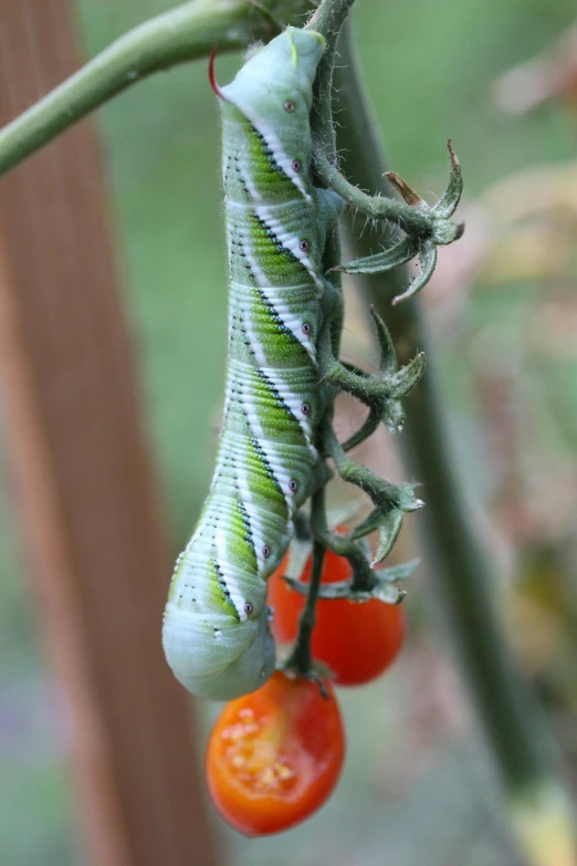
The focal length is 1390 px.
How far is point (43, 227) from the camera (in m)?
0.237
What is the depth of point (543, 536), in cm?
25.8
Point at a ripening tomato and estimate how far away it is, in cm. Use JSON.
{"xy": [274, 754], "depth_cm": 17.7}
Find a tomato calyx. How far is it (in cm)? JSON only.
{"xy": [363, 593], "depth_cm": 16.2}
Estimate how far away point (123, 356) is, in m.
0.261
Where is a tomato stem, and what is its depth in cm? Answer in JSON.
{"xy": [308, 611], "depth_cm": 16.8}
